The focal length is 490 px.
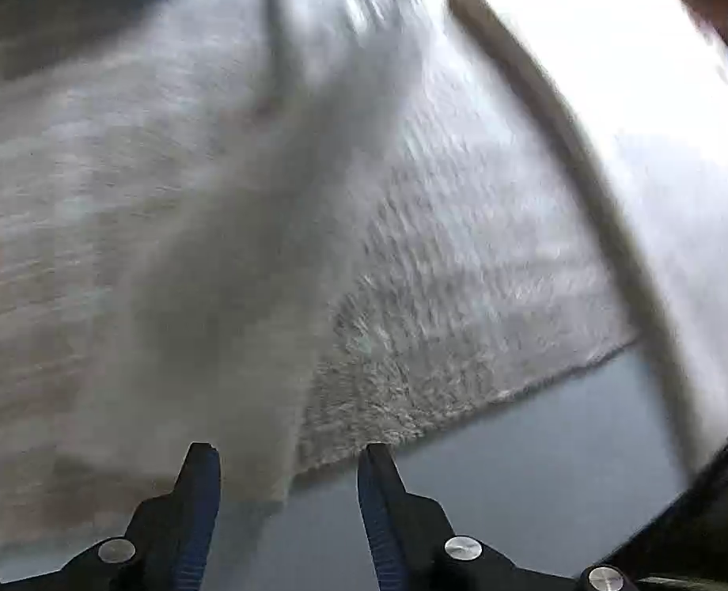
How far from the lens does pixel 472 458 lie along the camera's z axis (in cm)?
15.7

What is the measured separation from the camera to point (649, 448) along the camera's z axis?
7.08 inches

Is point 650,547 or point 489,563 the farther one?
point 650,547

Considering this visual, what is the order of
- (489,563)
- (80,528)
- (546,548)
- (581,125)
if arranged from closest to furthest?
(489,563)
(80,528)
(546,548)
(581,125)

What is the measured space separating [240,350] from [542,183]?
0.154 meters

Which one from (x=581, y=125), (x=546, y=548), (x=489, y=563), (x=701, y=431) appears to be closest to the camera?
(x=489, y=563)

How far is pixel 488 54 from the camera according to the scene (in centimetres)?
23.9

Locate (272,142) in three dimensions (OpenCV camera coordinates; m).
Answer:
(-0.034, -0.060, 0.180)

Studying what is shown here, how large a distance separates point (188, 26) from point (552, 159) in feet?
0.602

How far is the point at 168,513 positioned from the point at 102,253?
0.339ft

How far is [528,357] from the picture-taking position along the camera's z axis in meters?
0.177

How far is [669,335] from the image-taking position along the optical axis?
204 mm

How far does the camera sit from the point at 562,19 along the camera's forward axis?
0.928 ft

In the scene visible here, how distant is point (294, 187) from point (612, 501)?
6.87 inches

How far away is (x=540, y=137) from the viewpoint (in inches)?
8.82

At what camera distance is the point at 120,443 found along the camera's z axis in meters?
0.130

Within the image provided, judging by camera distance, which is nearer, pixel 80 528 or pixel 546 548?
pixel 80 528

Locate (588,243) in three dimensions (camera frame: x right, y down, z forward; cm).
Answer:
(10.4, -2.5, 20.8)

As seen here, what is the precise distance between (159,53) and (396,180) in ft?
0.390

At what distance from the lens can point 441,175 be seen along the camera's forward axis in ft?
0.642

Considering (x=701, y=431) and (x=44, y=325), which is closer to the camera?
(x=44, y=325)

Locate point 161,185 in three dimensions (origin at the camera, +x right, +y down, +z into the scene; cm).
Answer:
(-7.2, -4.1, 16.2)

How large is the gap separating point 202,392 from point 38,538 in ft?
0.238
